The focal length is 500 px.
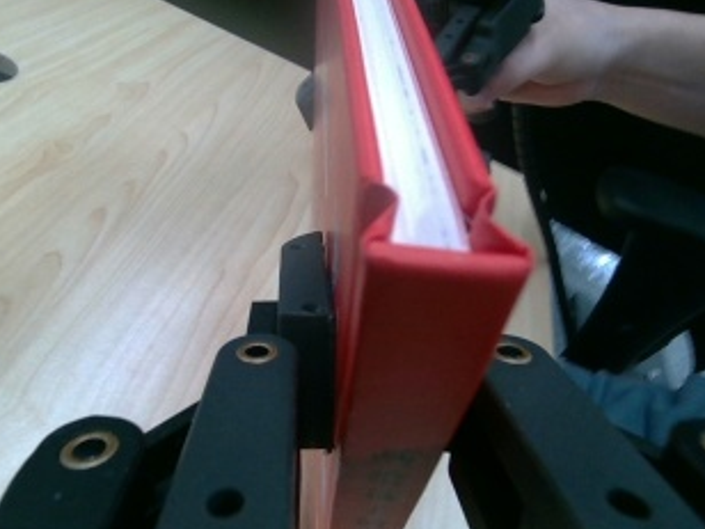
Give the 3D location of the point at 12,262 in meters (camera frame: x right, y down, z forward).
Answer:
(-0.201, -0.001, 0.273)

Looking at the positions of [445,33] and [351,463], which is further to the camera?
[445,33]

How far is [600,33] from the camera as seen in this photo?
0.32 metres

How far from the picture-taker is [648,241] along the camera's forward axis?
46.4 cm

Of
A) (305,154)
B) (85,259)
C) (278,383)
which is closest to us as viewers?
(278,383)

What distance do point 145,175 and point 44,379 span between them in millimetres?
179

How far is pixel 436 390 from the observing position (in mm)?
65

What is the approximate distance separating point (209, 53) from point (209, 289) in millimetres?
323

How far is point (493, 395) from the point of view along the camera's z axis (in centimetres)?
7.0

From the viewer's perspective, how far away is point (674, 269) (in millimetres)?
468

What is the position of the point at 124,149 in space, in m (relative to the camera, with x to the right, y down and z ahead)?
(-0.179, -0.090, 0.373)

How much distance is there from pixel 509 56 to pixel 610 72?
0.369 ft

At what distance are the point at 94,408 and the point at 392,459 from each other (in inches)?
8.61

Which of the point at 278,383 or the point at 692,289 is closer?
the point at 278,383

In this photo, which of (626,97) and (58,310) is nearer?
(58,310)

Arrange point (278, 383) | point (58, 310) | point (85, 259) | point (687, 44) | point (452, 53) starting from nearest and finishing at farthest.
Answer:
point (278, 383) → point (452, 53) → point (58, 310) → point (85, 259) → point (687, 44)

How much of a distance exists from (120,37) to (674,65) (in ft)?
1.55

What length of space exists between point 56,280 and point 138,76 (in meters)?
0.25

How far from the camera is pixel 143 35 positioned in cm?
49.3

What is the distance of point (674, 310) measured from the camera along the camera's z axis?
0.49 meters

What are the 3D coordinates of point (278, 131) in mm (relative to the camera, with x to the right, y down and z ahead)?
(-72, -128, 473)

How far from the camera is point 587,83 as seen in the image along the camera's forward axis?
1.143 feet

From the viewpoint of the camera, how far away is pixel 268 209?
394mm
